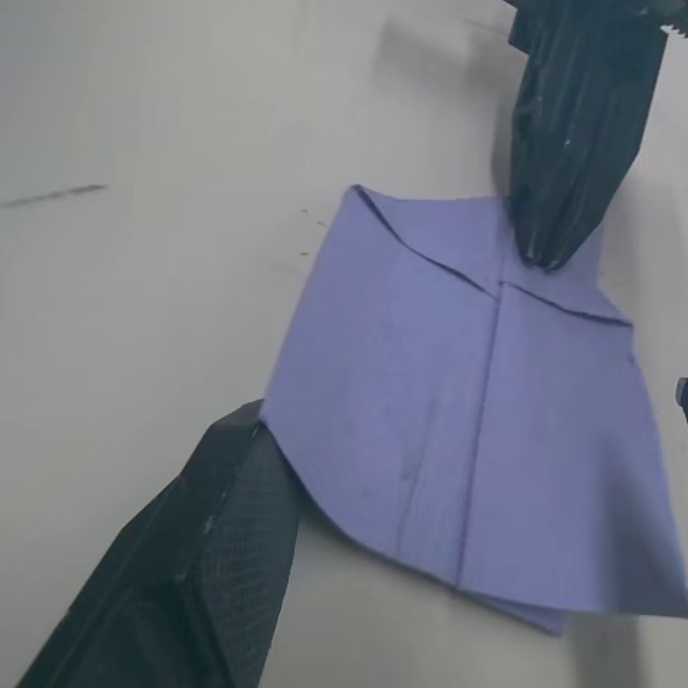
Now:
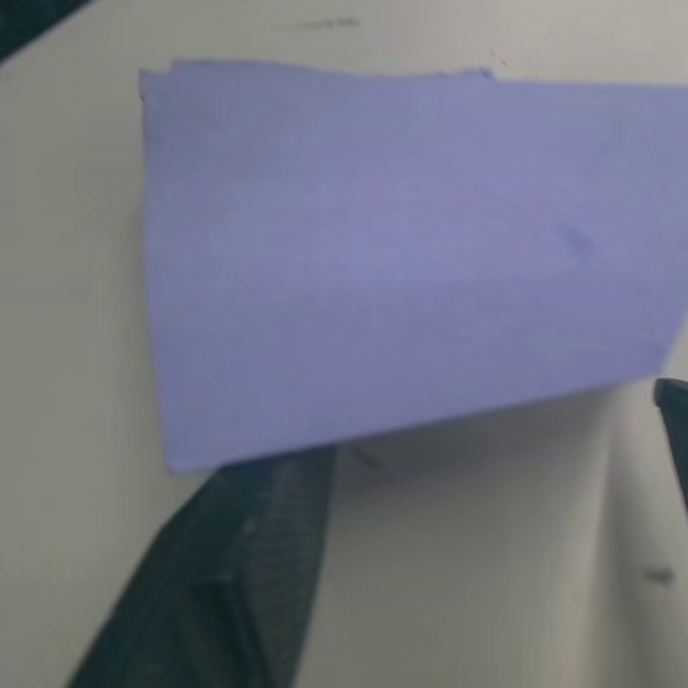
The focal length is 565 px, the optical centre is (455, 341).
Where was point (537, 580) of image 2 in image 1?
out of view
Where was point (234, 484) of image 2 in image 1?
on the gripper
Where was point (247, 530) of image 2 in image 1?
on the gripper
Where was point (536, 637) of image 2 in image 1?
out of view
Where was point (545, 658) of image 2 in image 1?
out of view
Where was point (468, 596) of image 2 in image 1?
out of view
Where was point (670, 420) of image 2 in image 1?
on the gripper
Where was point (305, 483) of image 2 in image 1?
on the gripper
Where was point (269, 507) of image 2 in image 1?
on the gripper
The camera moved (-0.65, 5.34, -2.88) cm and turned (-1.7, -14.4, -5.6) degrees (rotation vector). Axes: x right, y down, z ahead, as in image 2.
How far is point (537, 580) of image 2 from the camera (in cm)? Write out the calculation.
Same point in image 1: out of view, so can't triangulate
Depth by eye ≈ 10.3 cm
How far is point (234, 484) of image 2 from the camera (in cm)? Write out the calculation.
Same point in image 1: it moves with the camera, so can't triangulate
Depth by eye ≈ 6.8 cm
